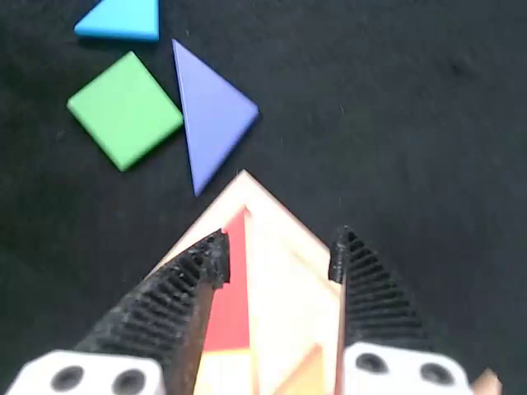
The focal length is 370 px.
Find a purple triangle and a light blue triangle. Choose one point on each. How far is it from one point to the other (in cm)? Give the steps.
Purple triangle: at (211, 110), depth ≈ 17.9 cm
Light blue triangle: at (123, 20), depth ≈ 16.6 cm
Difference in the image plane ≈ 5.2 cm
Depth difference = 17.9 - 16.6 = 1.3 cm
Distance = √(difference in the image plane² + depth difference²) = √(5.2² + 1.3²) = 5.4 cm
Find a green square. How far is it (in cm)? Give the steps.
Pixel: (123, 109)
Edge pixels: (92, 138), (159, 85)
Size in pixels = √((159 - 92)² + (138 - 85)²) = 85 px
True size ≈ 3.8 cm
Distance from the camera = focal length × true size / size in pixels = 370 × 3.8 / 85 = 16.5 cm
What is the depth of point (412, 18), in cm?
19.5
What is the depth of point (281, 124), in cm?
18.5
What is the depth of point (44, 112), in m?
0.167
